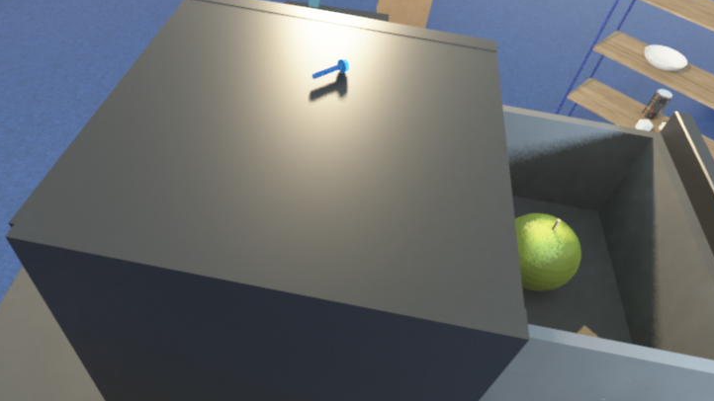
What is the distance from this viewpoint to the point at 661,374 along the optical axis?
0.284 metres

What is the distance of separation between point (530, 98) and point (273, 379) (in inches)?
107.84

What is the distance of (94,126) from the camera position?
282 millimetres

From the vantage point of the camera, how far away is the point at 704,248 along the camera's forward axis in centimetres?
33.8

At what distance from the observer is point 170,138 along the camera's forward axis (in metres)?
0.284

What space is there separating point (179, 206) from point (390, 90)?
164 millimetres

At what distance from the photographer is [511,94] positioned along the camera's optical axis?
9.117 feet

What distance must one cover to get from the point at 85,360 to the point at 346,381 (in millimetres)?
172

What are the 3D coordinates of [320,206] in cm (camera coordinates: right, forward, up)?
(-1.9, 26.5, -0.3)

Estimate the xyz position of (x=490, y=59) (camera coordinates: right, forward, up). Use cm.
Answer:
(9.9, 38.8, 10.5)

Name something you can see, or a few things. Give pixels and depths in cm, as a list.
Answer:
- bolt [338, 66]: 34.5 cm

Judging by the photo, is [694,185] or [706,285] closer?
[706,285]

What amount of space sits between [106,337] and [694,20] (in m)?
2.235

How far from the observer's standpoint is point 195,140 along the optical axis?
28.6cm

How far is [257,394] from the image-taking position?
0.318 m

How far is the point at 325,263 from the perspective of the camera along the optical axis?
241mm
